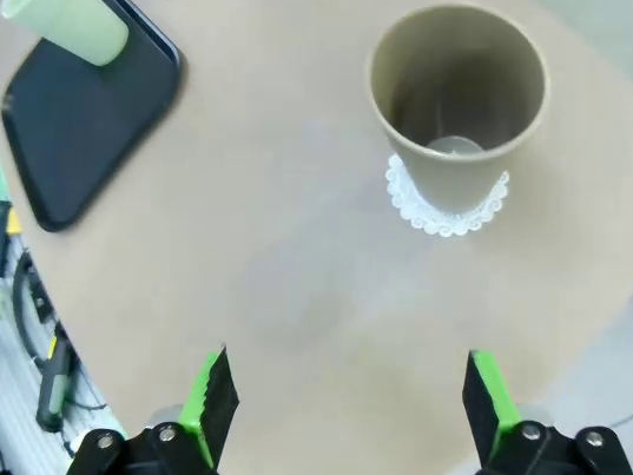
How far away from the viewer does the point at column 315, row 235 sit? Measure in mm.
355 mm
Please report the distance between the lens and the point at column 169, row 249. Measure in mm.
395 mm
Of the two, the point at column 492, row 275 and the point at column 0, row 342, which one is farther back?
the point at column 0, row 342
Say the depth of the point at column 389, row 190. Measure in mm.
342 mm
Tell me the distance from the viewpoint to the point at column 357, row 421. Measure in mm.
323 mm
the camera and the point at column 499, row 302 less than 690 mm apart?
yes
